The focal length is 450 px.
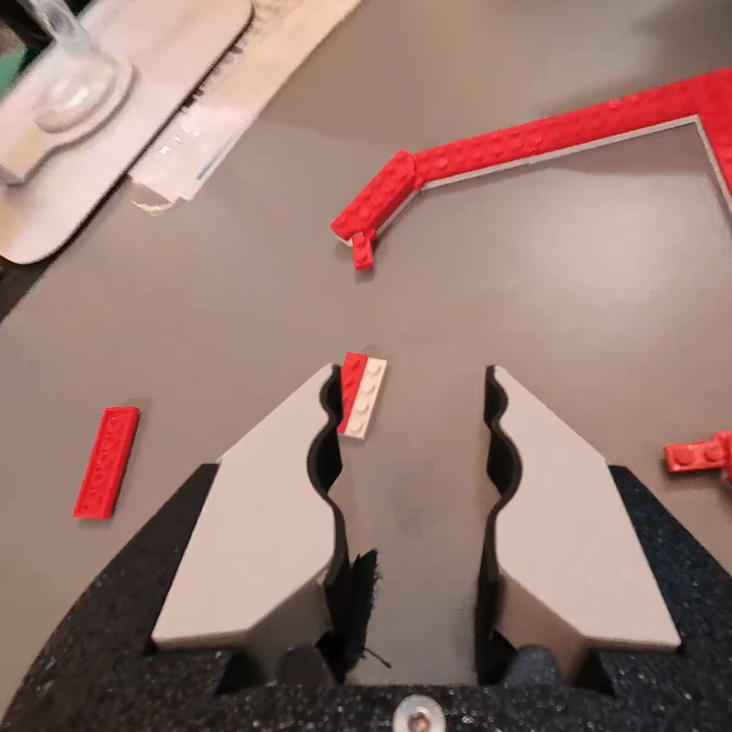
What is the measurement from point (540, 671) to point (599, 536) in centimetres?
2.8

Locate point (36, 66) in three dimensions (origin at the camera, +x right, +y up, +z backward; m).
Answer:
(-0.239, 0.217, -0.392)

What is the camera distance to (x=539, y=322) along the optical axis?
0.163 m

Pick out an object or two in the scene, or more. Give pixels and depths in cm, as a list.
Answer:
- grey table (516,297): 17.1 cm
- paper sheet (264,10): 32.6 cm
- loose red plate (106,460): 20.0 cm

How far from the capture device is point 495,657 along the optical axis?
0.391ft

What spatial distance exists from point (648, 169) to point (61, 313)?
11.37 inches

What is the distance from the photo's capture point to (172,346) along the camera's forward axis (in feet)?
0.731

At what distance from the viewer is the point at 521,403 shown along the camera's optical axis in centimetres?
10.9

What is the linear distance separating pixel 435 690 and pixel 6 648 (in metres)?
0.211

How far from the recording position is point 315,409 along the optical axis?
0.364ft

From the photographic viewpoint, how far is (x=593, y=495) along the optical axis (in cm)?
7.9

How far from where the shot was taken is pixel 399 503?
0.496 ft

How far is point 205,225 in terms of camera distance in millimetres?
253

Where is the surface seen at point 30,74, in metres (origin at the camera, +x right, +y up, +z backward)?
(-0.243, 0.210, -0.391)
